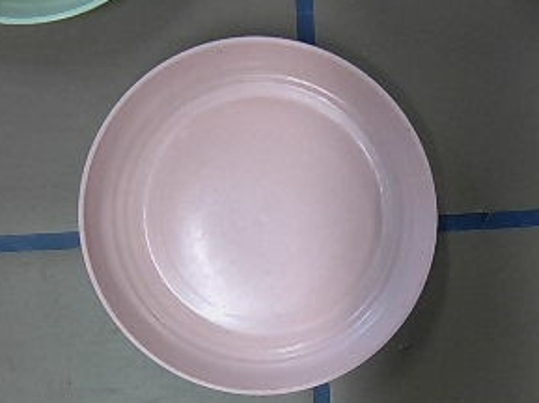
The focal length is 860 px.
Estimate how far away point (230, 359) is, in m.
0.523
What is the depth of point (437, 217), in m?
0.503
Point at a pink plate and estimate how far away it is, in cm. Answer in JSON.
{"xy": [260, 194], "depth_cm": 50.6}
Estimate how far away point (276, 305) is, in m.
0.517
